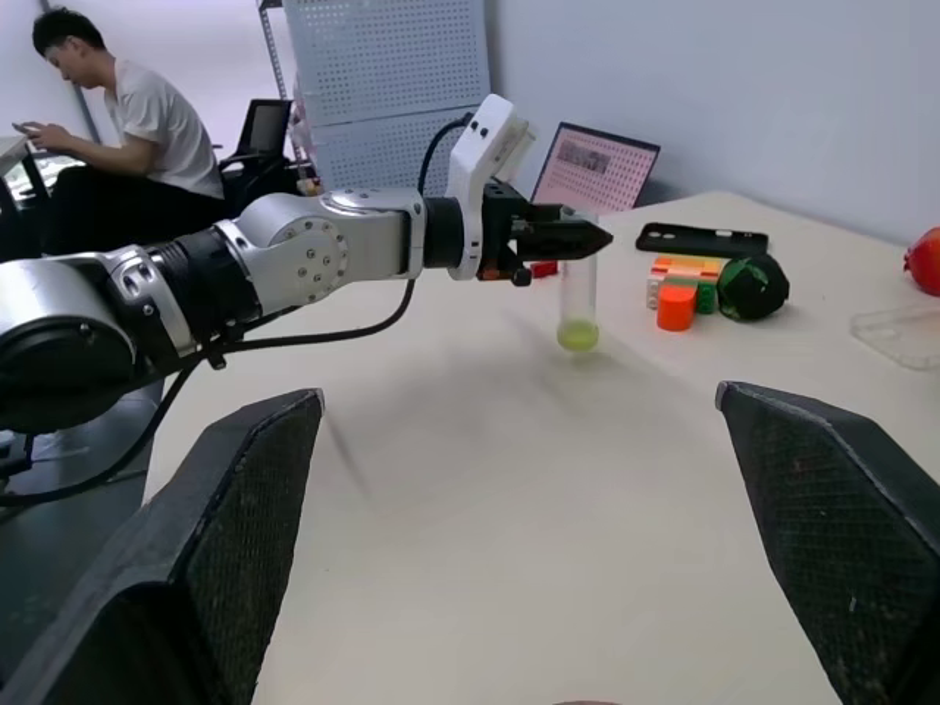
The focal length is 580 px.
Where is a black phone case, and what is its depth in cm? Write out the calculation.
Location: (657, 238)
Edges: (640, 236), (767, 248)
Apparent size = √((767 - 640)² + (248 - 236)²) = 128 px
True size ≈ 14.2 cm
Distance from the camera = focal length × true size / apparent size = 580 × 14.2 / 128 = 64.3 cm
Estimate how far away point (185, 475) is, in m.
0.071
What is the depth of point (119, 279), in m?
0.300
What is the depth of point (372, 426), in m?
0.436
